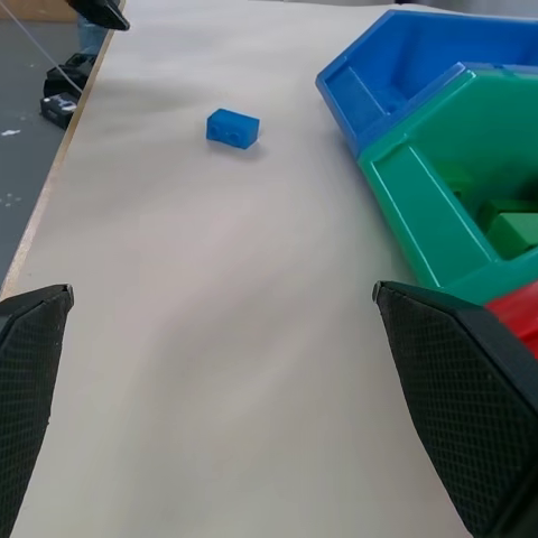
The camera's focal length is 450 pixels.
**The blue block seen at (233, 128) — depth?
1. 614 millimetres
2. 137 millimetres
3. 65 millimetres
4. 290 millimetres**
4. 290 millimetres

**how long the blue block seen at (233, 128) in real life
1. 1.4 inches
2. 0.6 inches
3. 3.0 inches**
1. 1.4 inches

